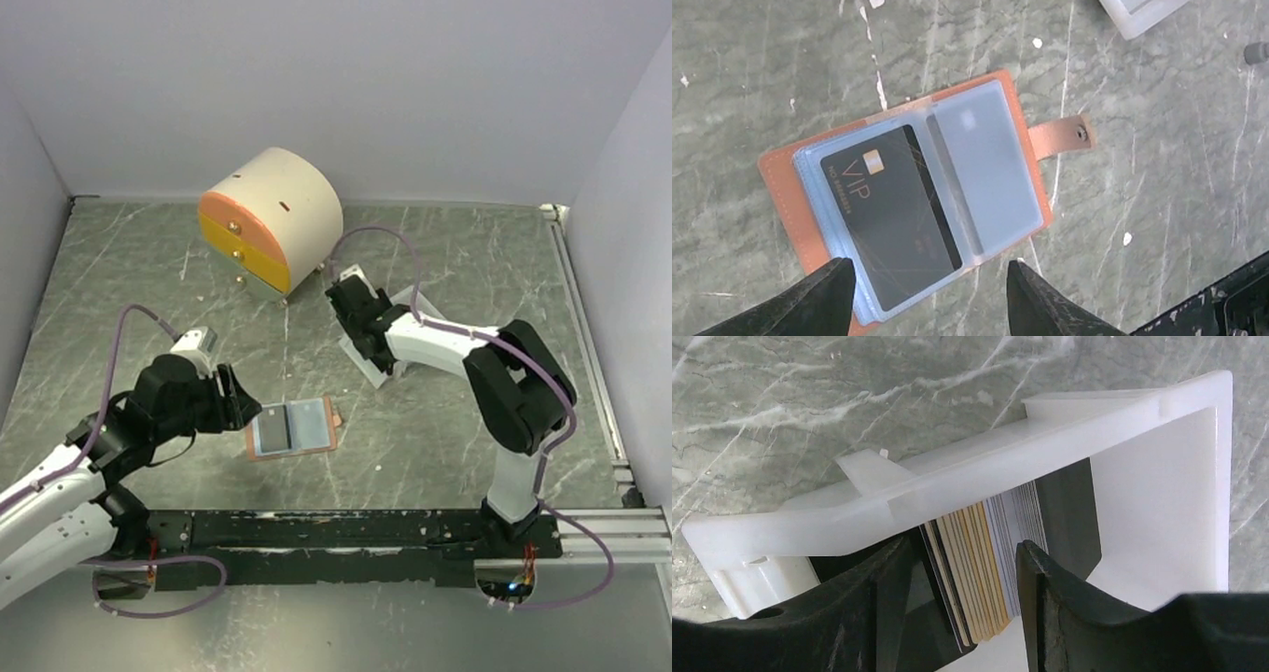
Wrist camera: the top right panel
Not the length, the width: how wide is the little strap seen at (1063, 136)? 21 millimetres
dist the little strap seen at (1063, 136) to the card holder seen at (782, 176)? 170 millimetres
